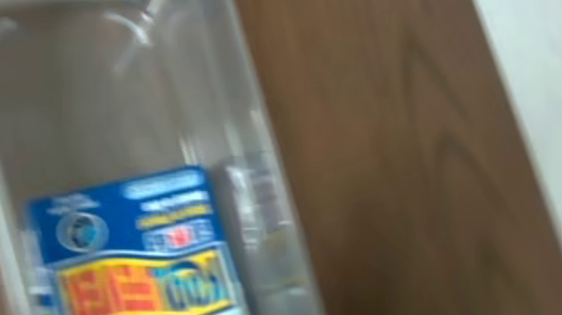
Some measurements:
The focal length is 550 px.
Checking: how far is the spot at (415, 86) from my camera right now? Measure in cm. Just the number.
47.1
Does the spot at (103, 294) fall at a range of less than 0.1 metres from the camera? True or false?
False.
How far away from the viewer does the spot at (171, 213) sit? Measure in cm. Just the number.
31.6
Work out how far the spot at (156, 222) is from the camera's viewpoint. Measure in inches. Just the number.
12.2
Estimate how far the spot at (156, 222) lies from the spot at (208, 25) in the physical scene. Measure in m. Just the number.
0.112
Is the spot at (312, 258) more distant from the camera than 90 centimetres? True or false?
False.
